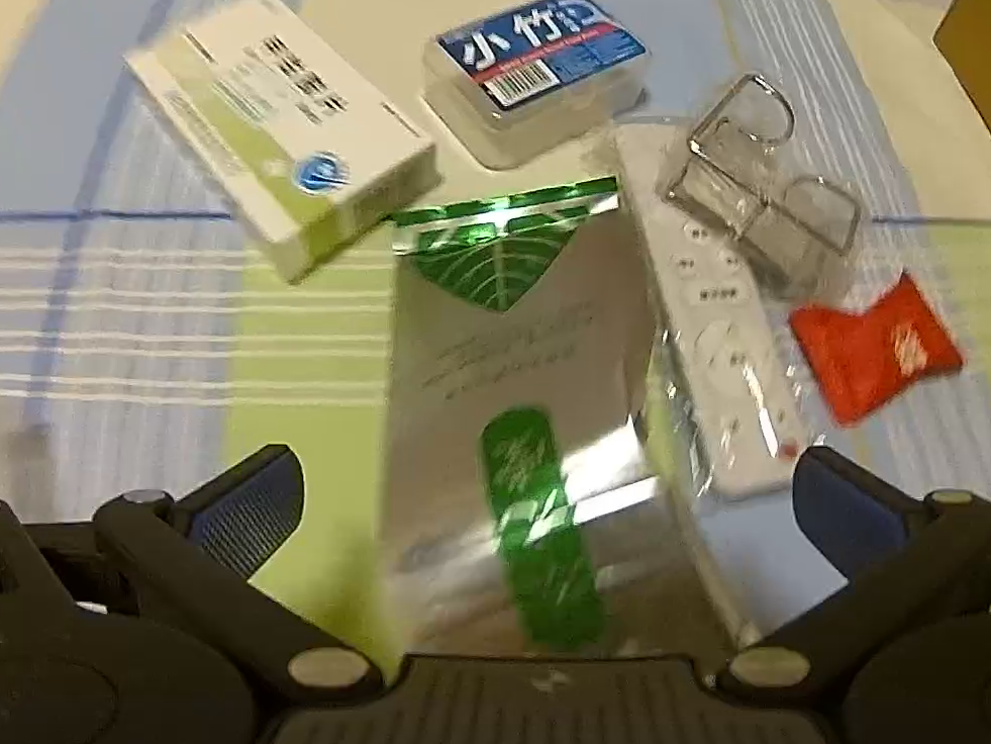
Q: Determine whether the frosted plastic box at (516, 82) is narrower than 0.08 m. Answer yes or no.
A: Yes.
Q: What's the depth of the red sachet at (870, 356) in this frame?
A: 0.259 m.
